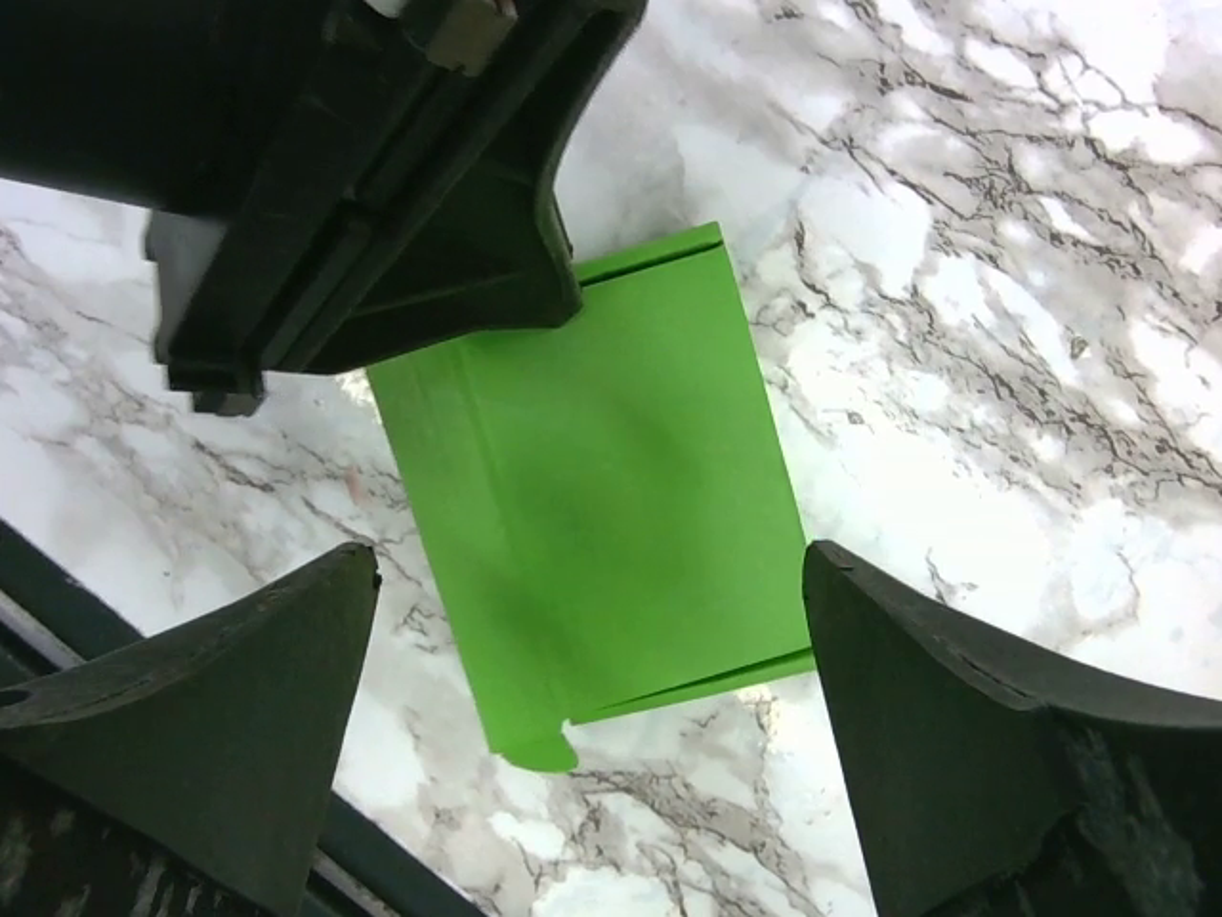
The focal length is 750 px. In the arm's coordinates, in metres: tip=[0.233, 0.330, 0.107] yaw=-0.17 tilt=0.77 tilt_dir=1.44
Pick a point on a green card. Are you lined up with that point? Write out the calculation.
Green card: pixel (592, 463)
Spot straight below the gripper: (604, 507)
Gap right in the picture ≈ -0.003 m
Gap up in the picture ≈ 0.013 m
Picture right, in the arm's axes = (cos(yaw), sin(yaw)) = (cos(-0.17), sin(-0.17)) = (0.986, -0.169)
Picture up, in the arm's axes = (-sin(yaw), cos(yaw)) = (0.169, 0.986)
Move = gap right · picture right + gap up · picture up = -0.003 · (0.986, -0.169) + 0.013 · (0.169, 0.986) = (-0.001, 0.013) m
New position = tip + move = (0.233, 0.330) + (-0.001, 0.013) = (0.232, 0.343) m
Distance to move = √((-0.001)² + 0.013²) = 0.013 m
Lined up (within 0.02 m)? 0.013 < 0.02, so yes
